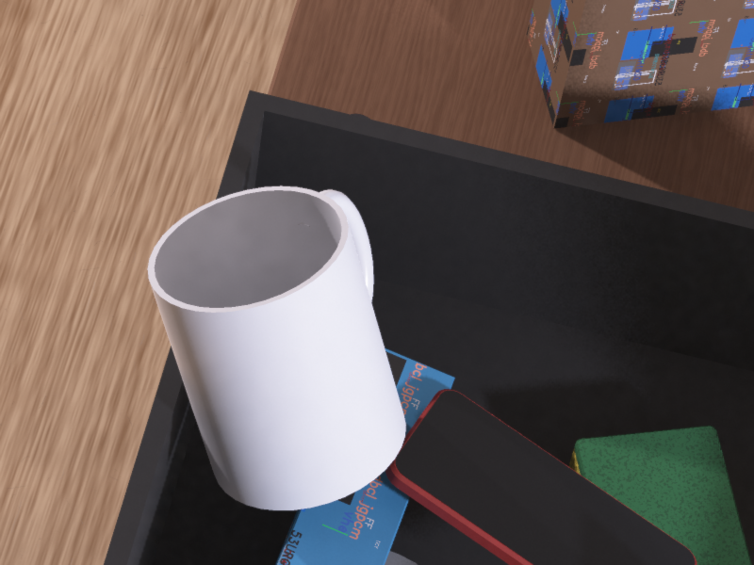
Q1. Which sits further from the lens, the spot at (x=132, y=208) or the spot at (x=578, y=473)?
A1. spot at (x=132, y=208)

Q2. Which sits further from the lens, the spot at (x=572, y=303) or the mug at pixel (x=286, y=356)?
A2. spot at (x=572, y=303)

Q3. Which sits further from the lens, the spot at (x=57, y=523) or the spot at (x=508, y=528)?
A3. spot at (x=57, y=523)

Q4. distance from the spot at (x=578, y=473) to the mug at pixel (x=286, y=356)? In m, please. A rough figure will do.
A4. 0.2

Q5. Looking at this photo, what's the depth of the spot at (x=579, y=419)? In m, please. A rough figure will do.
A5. 1.7

